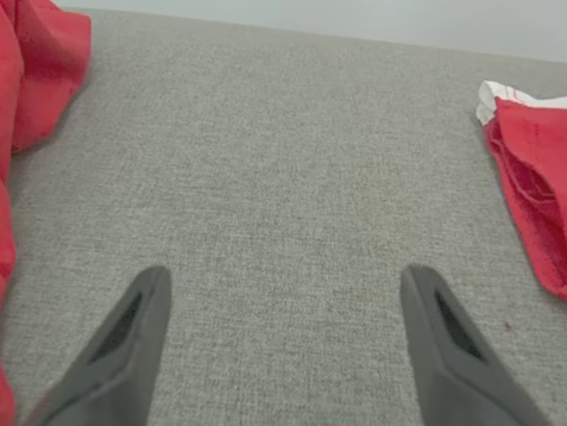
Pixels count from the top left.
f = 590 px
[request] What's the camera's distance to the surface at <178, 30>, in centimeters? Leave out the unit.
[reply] 35.8
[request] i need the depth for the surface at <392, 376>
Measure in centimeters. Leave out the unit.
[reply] 16.0
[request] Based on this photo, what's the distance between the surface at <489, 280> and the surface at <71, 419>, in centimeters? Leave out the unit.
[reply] 15.1
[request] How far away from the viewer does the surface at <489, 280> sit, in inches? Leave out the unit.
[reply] 7.5
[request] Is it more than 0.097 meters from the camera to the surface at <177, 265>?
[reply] Yes.
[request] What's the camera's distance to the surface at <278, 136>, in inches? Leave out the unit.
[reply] 9.8
